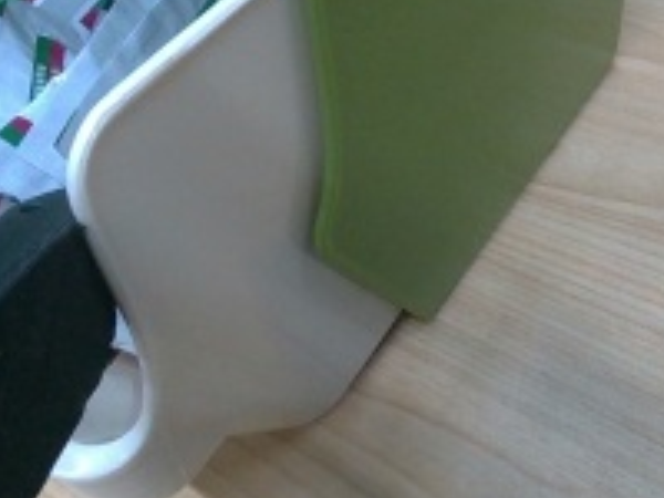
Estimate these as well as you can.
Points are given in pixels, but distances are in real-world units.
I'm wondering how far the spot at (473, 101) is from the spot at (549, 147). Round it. roughly 3 in
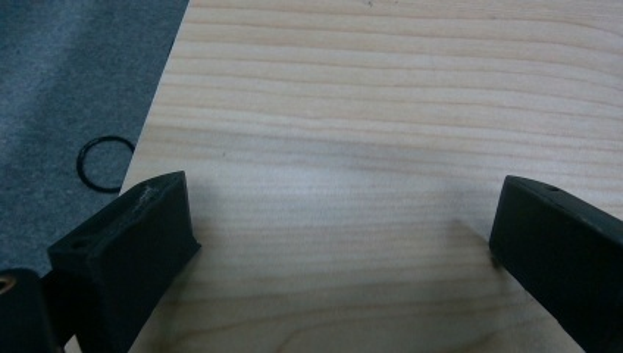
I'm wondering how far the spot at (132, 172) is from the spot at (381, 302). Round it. roughly 4 in
